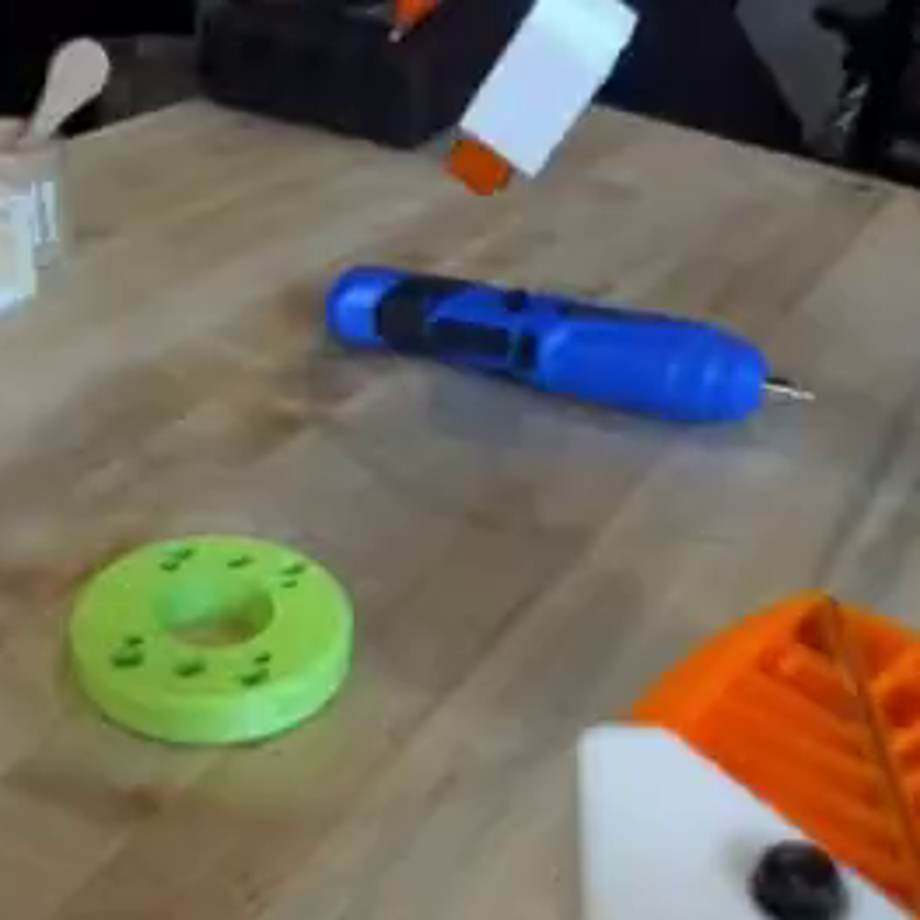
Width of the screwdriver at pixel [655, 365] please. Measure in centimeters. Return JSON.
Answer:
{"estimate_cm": 4.2}
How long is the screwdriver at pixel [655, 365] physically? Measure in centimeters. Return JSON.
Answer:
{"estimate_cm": 23.7}
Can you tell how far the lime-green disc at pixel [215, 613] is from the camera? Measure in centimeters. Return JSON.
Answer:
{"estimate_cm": 42.9}
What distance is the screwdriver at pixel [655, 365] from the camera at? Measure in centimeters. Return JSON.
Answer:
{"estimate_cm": 56.2}
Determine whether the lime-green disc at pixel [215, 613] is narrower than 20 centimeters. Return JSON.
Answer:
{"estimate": true}
